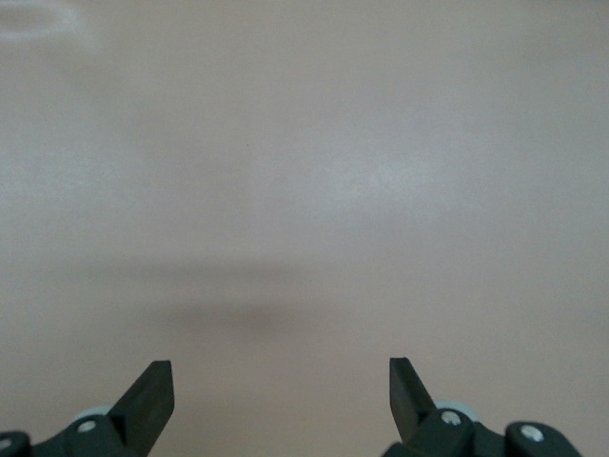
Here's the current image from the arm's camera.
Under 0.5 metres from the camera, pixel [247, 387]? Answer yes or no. no
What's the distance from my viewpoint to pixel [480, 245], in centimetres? It's 59.4 centimetres away.
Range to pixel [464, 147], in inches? Approximately 23.2 inches.
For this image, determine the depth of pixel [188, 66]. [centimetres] I'd say 60.0 centimetres.
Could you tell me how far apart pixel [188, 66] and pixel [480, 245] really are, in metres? approx 0.557 metres
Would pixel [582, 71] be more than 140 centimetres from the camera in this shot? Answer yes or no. no
